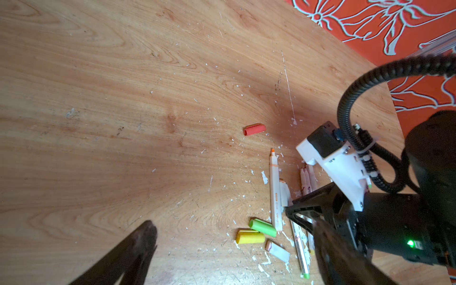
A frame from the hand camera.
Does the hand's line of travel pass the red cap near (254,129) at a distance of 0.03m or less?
no
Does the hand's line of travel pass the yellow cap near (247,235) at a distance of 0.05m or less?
no
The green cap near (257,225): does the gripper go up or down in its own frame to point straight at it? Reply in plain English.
To aim directly at the green cap near (257,225), the end effector must shift, in its own frame, down.
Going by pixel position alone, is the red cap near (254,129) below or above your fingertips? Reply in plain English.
In the camera image, the red cap near (254,129) is above the fingertips.
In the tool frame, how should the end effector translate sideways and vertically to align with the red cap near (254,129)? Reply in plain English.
The in-plane displacement from the gripper axis to the red cap near (254,129) amounts to 4.2cm right and 2.3cm down.
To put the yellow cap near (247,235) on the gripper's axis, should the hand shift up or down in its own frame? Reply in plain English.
In the gripper frame, the vertical direction toward the yellow cap near (247,235) is down.
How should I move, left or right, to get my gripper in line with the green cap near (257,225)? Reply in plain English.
To center on the green cap near (257,225), the arm must translate right.
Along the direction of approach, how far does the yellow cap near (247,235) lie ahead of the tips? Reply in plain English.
The approach depth from the fingertips to the yellow cap near (247,235) is about 7.6cm.
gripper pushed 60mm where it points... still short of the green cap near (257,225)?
yes
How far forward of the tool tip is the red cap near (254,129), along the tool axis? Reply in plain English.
Moving straight along its axis, the tool tip reaches the level of the red cap near (254,129) after 18.8cm.
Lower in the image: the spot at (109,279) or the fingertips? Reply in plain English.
The spot at (109,279) is lower in the image.
